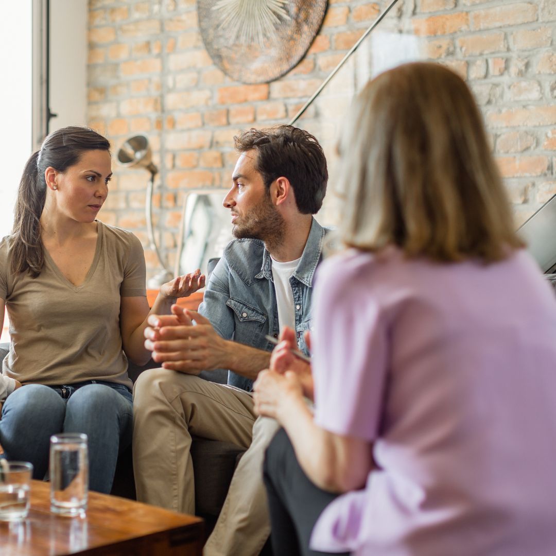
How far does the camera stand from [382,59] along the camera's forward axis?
2436mm

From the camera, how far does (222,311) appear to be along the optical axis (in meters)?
2.06

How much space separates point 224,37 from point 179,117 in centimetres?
46

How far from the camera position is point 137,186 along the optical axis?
4000 millimetres

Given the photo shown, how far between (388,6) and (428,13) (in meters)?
0.18

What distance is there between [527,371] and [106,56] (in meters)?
3.63

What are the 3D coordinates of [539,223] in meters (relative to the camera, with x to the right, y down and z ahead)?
(0.74, -0.15, 2.18)

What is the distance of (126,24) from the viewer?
13.1 feet

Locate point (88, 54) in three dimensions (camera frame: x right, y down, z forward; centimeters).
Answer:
(-101, -119, 413)

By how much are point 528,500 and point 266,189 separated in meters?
1.40

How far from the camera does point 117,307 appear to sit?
205cm

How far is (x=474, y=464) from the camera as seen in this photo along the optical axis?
857 millimetres

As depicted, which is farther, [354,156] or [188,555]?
[188,555]

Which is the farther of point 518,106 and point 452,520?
point 518,106

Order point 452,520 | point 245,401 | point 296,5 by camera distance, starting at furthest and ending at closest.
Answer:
1. point 296,5
2. point 245,401
3. point 452,520

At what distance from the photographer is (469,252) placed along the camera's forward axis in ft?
2.99

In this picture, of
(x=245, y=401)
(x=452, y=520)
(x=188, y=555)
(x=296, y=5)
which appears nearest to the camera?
(x=452, y=520)

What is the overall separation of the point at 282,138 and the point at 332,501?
136cm

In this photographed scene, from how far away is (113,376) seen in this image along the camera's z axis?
2.01 metres

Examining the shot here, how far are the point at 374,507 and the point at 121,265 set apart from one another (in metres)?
1.36

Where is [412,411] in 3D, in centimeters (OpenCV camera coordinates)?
(15, 15, 88)

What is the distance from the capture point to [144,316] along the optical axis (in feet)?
6.88

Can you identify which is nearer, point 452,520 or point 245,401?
point 452,520
